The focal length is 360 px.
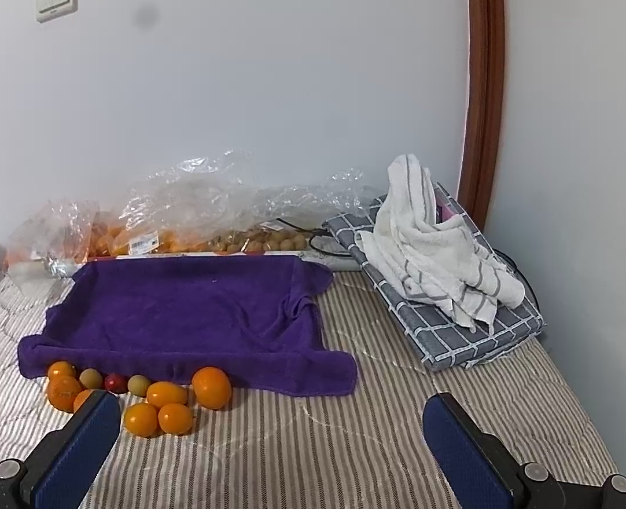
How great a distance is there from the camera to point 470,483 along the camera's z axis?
0.072 m

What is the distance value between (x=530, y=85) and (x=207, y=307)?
25.68 inches

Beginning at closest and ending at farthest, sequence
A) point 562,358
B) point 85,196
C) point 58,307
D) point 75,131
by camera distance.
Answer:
1. point 58,307
2. point 562,358
3. point 75,131
4. point 85,196

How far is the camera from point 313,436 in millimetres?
304

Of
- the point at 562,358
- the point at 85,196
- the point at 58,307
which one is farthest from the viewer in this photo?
the point at 85,196

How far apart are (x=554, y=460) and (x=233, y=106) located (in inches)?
27.12

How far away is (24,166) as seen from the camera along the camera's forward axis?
537mm

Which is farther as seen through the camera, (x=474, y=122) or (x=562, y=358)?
(x=474, y=122)

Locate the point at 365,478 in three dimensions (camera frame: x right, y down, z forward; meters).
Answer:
(0.052, 0.194, 0.268)

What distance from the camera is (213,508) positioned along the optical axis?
230mm

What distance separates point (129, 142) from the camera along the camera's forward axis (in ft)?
1.870

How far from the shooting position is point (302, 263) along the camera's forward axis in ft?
1.676

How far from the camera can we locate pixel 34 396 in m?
0.297

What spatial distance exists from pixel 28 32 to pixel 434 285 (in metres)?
0.824

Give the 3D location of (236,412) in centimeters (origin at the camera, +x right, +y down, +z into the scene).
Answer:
(-7.4, 15.6, 32.5)

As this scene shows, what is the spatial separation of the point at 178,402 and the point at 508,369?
1.285 ft

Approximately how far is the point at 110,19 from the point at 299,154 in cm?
43.9

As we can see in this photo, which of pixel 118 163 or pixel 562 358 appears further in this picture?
pixel 118 163

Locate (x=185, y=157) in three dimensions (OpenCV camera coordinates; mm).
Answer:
(-226, -181, 604)

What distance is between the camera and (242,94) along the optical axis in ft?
1.877

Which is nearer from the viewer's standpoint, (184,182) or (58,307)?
(58,307)

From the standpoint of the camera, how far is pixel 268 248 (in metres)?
0.584

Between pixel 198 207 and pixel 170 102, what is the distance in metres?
0.199
